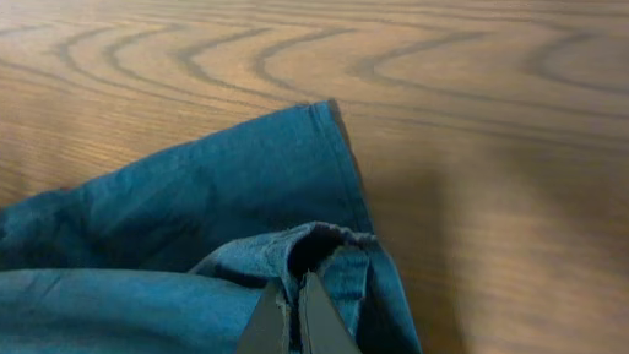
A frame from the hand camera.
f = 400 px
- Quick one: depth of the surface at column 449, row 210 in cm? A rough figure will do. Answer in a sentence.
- I'd say 29 cm.
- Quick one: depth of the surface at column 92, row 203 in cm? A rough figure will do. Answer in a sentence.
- I'd say 37 cm.
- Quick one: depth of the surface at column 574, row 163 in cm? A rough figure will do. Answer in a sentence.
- I'd say 28 cm.
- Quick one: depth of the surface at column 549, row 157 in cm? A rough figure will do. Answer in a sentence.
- I'd say 29 cm.
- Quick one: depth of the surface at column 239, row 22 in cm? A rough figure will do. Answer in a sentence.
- I'd say 41 cm.
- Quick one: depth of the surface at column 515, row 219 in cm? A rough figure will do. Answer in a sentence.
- I'd say 28 cm.
